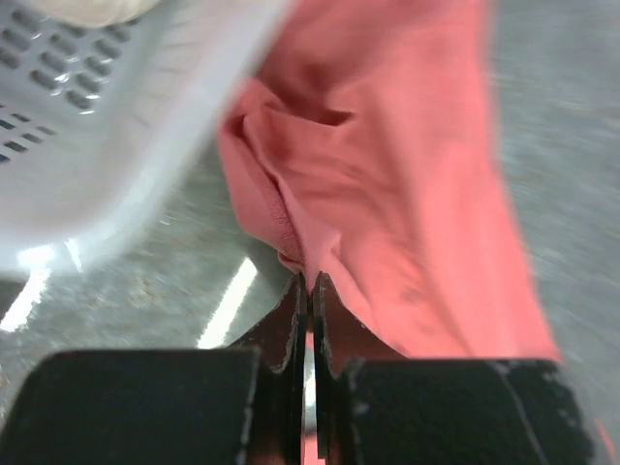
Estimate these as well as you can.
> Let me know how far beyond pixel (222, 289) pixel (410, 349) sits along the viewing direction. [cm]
5.4
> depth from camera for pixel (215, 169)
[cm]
22.4
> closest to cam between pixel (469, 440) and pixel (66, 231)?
pixel (469, 440)
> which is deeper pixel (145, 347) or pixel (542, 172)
pixel (542, 172)
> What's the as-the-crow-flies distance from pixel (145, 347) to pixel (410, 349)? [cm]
19.4
